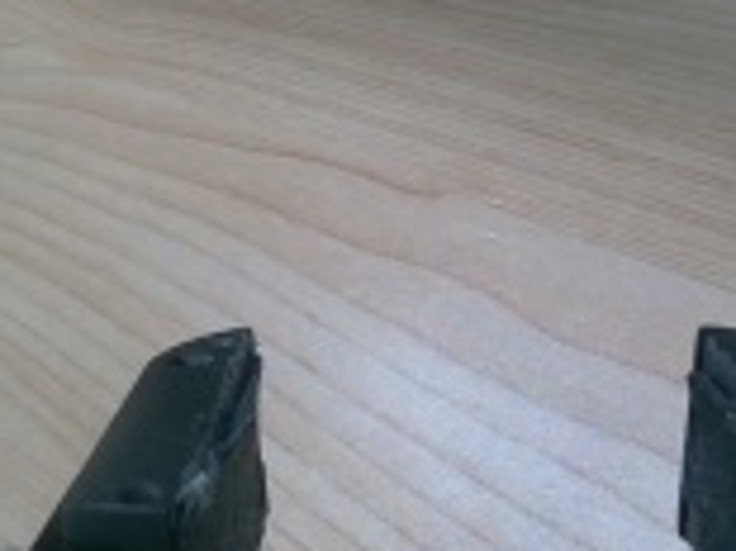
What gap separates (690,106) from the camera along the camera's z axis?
0.633 feet

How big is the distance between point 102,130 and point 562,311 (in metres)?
0.138

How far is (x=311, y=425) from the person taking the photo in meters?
0.183

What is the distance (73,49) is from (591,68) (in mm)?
150

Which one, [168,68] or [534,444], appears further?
[168,68]

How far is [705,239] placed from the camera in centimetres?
17.4

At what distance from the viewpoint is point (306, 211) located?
216 mm

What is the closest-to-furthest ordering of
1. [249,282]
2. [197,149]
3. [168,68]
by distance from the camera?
[249,282]
[197,149]
[168,68]

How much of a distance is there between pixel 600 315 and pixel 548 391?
0.054ft

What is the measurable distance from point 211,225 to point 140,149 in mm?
38

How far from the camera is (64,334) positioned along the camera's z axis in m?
0.223

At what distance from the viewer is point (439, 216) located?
7.91 inches

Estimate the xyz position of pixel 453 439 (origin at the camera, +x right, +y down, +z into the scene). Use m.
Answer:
(0.014, 0.027, 0.170)

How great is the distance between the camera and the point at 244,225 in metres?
0.221

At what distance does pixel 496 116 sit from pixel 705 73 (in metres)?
0.041

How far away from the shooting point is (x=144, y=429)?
0.083m

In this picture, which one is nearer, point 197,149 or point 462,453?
point 462,453

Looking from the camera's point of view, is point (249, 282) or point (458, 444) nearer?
point (458, 444)

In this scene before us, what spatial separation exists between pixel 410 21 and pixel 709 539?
0.169 meters

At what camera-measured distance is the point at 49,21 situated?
0.995ft

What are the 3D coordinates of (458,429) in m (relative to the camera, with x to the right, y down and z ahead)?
(0.015, 0.026, 0.171)

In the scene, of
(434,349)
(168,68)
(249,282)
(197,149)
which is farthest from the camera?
(168,68)

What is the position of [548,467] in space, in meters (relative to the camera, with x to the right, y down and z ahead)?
(0.028, 0.030, 0.160)
